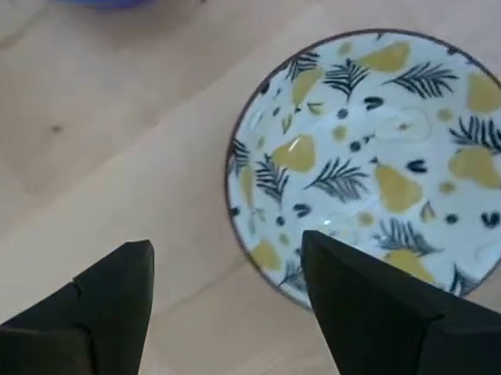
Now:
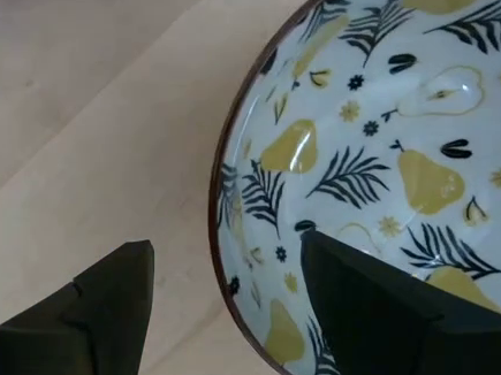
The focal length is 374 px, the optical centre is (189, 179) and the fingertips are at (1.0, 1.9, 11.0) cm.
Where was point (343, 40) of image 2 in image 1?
[328, 84]
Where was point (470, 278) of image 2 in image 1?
[416, 257]
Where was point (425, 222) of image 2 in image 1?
[393, 218]
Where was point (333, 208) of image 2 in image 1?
[324, 200]
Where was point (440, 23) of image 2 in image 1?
[390, 78]
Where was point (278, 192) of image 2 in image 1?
[283, 181]
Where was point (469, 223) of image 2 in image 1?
[423, 220]
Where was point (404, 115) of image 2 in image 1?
[379, 140]
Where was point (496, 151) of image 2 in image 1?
[442, 168]
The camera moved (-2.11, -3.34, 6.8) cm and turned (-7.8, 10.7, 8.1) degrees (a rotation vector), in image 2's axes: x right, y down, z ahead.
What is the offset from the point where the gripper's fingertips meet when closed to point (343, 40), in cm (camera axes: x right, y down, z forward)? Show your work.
In image 1: (328, 84)
Lens distortion: small
Corrected for the turn = (328, 84) rotated by (7.8, -10.7, -8.1) degrees = (240, 19)
Shift in x = 240 - 343 = -103 px
Pixels from centre = 240 - 189 = 51 px
Depth = (focal length · move right - pixels from centre · move ahead) / shift = (374 · (-2.11) - 51 · 6.8) / (-103) = (-789.14 - 346.8) / (-103) = -1135.94 / (-103) = 11.0 cm
Right of the camera = (x - centre x) · depth / focal length = (343 - 189) · 11.0 / 374 = 4.5 cm
Down from the camera = (y - centre y) · depth / focal length = (40 - 179) · 11.0 / 374 = -4.1 cm
Offset = (right, down, depth) - fingertips = (4.5, -4.1, 11.0) - (1.0, 1.9, 11.0) = (3.5, -6.0, 0.0) cm
Would closing now pinch that exact spot? no
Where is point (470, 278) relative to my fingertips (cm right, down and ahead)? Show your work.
In image 1: (416, 257)
Lens distortion: small
Corrected for the turn = (416, 257) rotated by (7.8, -10.7, -8.1) degrees = (331, 176)
Shift in x = 331 - 470 = -139 px
Pixels from centre = 331 - 189 = 142 px
Depth = (focal length · move right - pixels from centre · move ahead) / shift = (374 · (-2.11) - 142 · 6.8) / (-139) = (-789.14 - 965.6) / (-139) = -1754.74 / (-139) = 12.6 cm
Right of the camera ≈ 9.6 cm
Down from the camera ≈ 3.4 cm
Offset = (right, down, depth) - fingertips = (9.6, 3.4, 12.6) - (1.0, 1.9, 11.0) = (8.6, 1.5, 1.6) cm
Would closing now pinch that exact spot? no
